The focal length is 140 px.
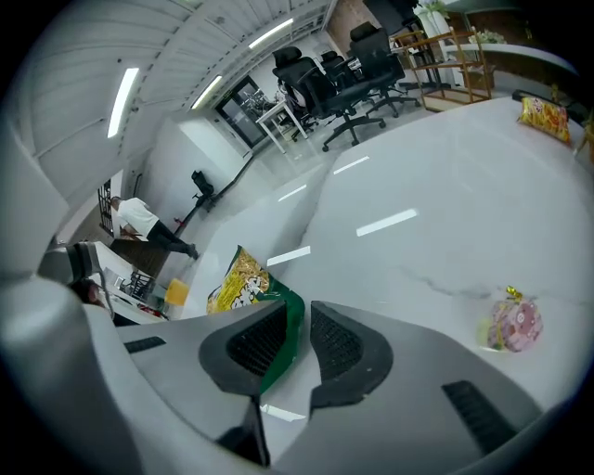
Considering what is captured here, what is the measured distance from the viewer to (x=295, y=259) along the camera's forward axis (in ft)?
0.51

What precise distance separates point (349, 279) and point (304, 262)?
5.2cm

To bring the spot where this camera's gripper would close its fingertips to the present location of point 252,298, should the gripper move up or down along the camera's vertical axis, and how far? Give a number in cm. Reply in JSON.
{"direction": "down", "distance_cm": 2.3}

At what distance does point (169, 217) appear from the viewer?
4254 mm

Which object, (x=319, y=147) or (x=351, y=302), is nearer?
(x=351, y=302)

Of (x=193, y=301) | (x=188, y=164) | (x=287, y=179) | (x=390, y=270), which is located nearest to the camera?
(x=390, y=270)

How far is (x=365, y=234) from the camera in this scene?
125mm

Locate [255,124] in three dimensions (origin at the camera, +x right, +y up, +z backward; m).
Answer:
(-1.691, 4.254, -4.643)

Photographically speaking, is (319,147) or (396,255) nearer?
(396,255)

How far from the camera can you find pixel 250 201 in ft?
6.00

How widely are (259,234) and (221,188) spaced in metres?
4.51

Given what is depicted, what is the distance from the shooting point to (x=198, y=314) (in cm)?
19.7

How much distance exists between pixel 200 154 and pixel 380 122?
4240 millimetres

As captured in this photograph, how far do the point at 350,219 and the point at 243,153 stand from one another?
592.4 centimetres

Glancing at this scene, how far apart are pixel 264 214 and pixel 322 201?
125 mm

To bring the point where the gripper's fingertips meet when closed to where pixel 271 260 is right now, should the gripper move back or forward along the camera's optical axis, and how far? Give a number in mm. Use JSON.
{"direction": "forward", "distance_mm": 71}

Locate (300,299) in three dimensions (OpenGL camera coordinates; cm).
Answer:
(0.2, -6.2, -12.2)

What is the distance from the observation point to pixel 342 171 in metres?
0.20

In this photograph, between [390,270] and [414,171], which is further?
[414,171]

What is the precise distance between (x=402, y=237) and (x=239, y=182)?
3.73 m

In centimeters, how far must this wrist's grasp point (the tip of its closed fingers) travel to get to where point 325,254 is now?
5.5

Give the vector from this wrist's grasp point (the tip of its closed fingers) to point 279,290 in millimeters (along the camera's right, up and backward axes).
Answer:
(-12, -8, -31)

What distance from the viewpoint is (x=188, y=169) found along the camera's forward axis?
332.7 cm

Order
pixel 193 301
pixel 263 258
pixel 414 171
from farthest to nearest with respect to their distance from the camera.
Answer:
pixel 193 301
pixel 263 258
pixel 414 171

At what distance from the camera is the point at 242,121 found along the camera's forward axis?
4.46m

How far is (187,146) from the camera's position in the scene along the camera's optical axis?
2.90 m

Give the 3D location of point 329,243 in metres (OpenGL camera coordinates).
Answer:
(0.032, -0.012, -0.143)
